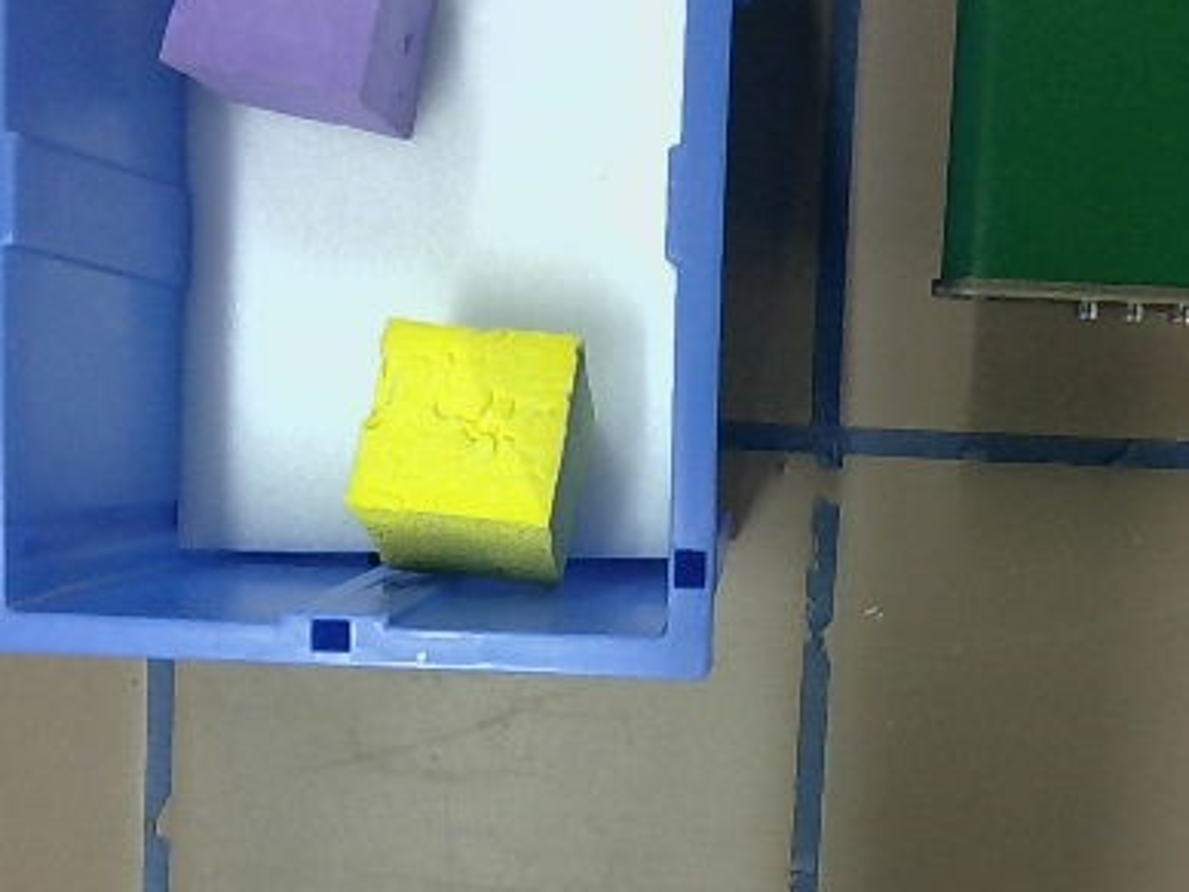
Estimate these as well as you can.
Ignore everything else; how wide is the yellow block at (470, 449)?
2.5 inches

Where along the depth axis is the yellow block at (470, 449), counting from the camera?
16.2 inches

Let me know the depth of the purple block at (301, 4).
16.2 inches

